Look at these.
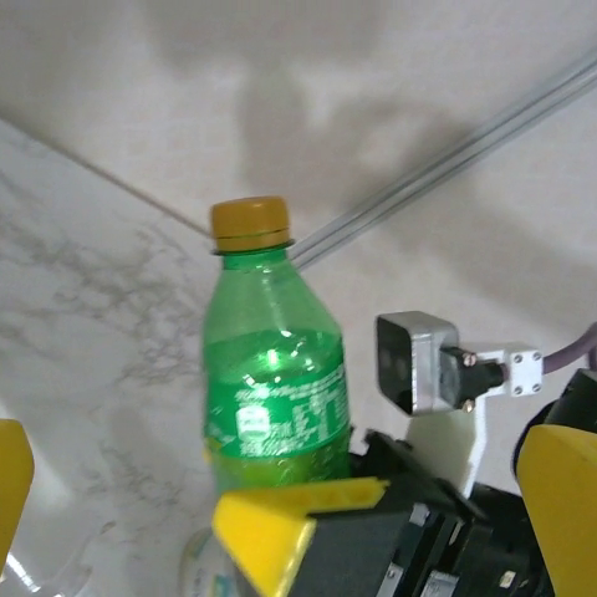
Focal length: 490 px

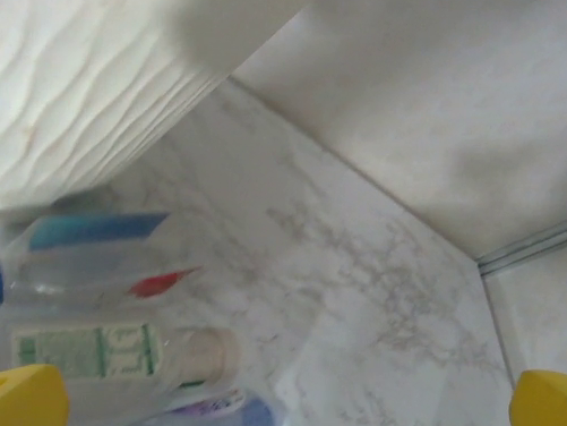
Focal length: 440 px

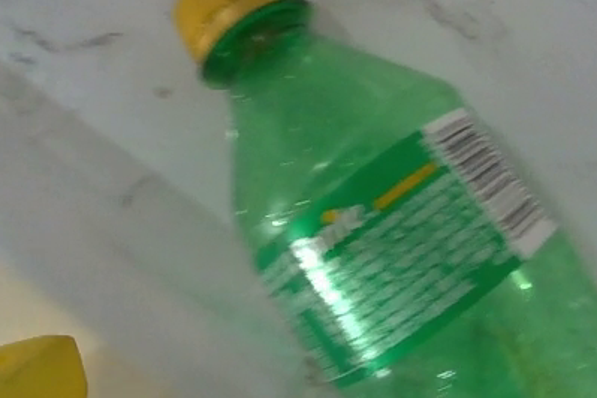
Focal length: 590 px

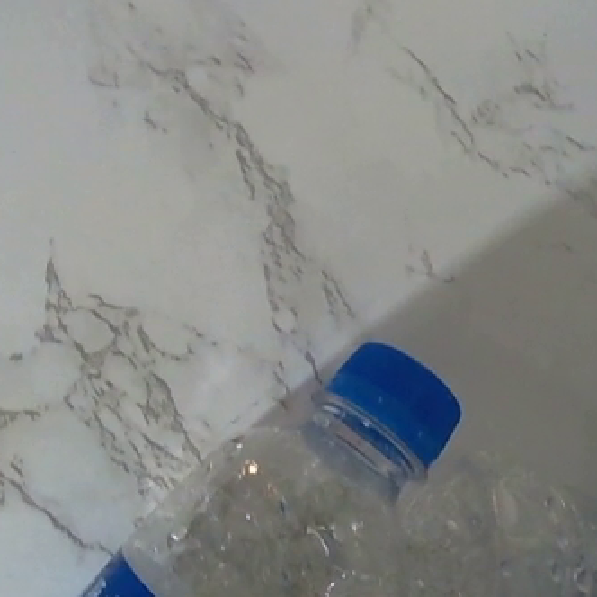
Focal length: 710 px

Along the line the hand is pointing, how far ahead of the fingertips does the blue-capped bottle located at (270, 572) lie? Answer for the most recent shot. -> Around 26 millimetres.
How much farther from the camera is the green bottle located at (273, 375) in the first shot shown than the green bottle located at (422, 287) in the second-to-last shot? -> 73 millimetres.
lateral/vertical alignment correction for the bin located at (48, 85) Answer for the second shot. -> Left 97 millimetres, up 44 millimetres.
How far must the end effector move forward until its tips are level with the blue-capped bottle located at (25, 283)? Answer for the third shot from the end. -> Around 137 millimetres.
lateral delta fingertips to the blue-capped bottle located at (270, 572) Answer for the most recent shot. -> Left 11 millimetres.
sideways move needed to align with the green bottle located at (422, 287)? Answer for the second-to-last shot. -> Right 10 millimetres.
